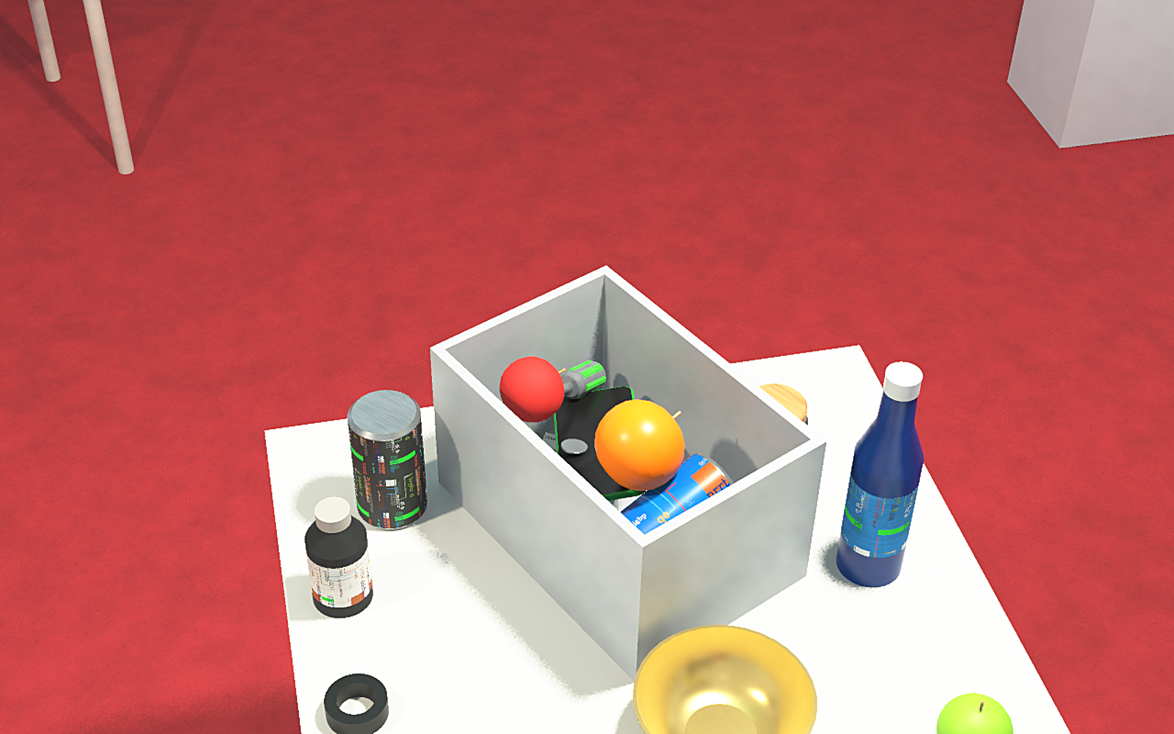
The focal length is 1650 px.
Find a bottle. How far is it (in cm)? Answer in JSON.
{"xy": [883, 485], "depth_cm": 140.7}
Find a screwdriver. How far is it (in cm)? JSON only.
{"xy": [583, 379], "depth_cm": 154.7}
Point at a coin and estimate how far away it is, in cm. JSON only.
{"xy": [574, 446], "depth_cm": 149.0}
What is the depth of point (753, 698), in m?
1.39
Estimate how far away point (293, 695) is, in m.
2.15
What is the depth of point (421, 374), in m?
2.63
